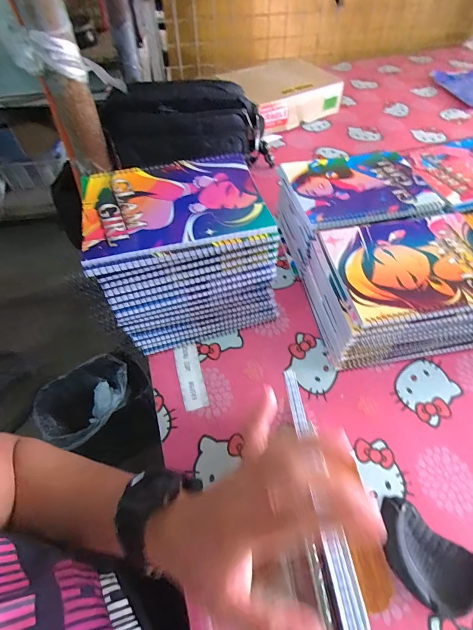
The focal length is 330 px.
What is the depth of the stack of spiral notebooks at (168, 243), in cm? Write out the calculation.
Endpoints: (175, 162), (174, 347)
Actual size ≈ 24.6 cm
Apparent size = √((175 - 174)² + (347 - 162)²) = 185 px
Distance = focal length · actual size / apparent size = 330 · 24.6 / 185 = 43.9 cm
